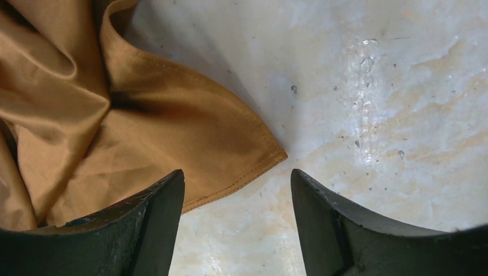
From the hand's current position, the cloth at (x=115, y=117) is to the left.
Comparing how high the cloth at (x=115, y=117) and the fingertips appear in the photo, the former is higher.
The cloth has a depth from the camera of 6.8 inches.
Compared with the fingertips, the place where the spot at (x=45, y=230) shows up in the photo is lower.
